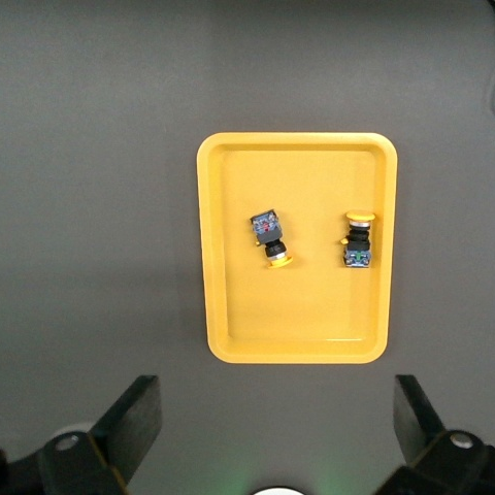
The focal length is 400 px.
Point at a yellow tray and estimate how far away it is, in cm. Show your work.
Location: (315, 309)
Edge pixels: (297, 133), (297, 362)
Span in the image = 362 − 133 = 229 px
True span ≈ 33.3 cm
Distance = focal length × true span / span in the image = 400 × 33.3 / 229 = 58.2 cm
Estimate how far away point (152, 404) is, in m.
0.14
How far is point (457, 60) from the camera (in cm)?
52.1
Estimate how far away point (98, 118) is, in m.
0.55
